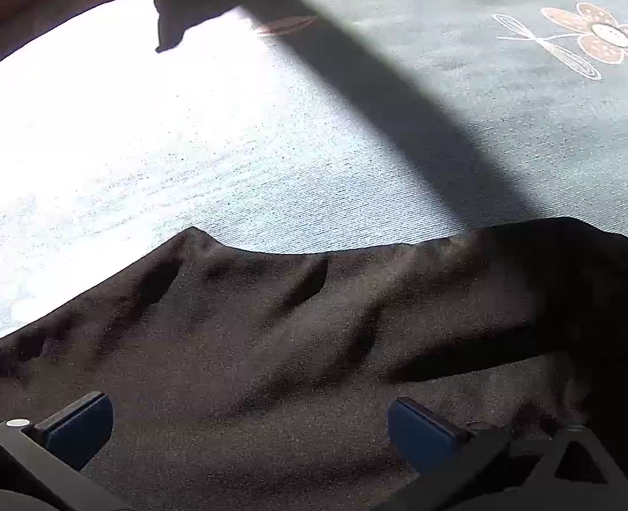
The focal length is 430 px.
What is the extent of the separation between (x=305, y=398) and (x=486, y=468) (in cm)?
14.7

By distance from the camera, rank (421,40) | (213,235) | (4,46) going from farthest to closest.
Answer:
1. (4,46)
2. (421,40)
3. (213,235)

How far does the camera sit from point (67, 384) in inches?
9.00

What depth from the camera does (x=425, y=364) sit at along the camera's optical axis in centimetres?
20.9

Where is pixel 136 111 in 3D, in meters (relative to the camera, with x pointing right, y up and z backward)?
(-0.158, 0.136, -0.357)

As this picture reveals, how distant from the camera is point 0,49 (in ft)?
1.788

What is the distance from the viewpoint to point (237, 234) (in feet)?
0.900

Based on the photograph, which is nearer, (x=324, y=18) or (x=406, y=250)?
(x=406, y=250)

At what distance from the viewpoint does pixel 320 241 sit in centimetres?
26.5

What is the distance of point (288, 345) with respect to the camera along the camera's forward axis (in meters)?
0.224

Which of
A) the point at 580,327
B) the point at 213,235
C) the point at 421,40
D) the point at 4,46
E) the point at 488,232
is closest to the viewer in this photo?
the point at 580,327

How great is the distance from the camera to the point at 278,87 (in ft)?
1.125

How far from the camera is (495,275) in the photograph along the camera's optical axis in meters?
0.219

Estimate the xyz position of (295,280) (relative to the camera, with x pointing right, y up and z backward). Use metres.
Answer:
(-0.010, -0.014, -0.241)

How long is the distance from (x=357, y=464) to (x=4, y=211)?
0.362m

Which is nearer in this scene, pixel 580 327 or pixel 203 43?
pixel 580 327

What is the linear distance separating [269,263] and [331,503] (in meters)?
0.136

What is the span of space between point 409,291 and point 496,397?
2.86 inches

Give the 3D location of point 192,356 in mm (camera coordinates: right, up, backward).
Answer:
(-67, -56, -229)

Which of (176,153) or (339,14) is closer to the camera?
(176,153)

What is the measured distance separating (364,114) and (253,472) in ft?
0.837

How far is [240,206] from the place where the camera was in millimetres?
285

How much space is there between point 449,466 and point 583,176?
0.911 ft
